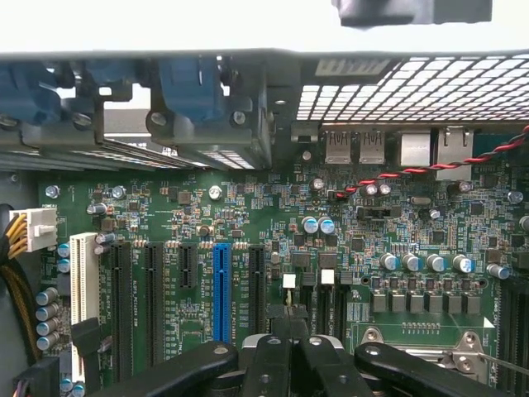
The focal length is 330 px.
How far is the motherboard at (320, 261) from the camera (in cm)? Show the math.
Physical size ≈ 28.7 cm
Edge pixels: (42, 279), (523, 249)
Size in pixels = √((523 - 42)² + (279 - 249)²) = 482 px
Depth = focal length · physical size / size in pixels = 330 · 28.7 / 482 = 19.6 cm
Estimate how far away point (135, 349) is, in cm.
19.9
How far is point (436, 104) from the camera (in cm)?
12.1
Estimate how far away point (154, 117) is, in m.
0.081
